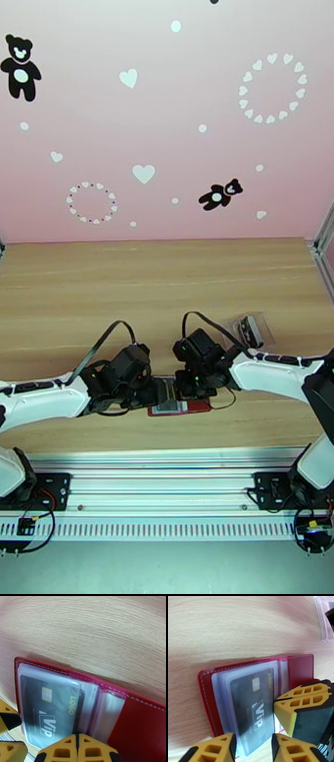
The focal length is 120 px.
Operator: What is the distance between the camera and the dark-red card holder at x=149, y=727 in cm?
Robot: 6.1cm
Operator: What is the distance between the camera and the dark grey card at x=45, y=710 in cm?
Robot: 9.0cm
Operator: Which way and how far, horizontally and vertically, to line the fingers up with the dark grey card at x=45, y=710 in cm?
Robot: 2.9cm to the left, 2.2cm up
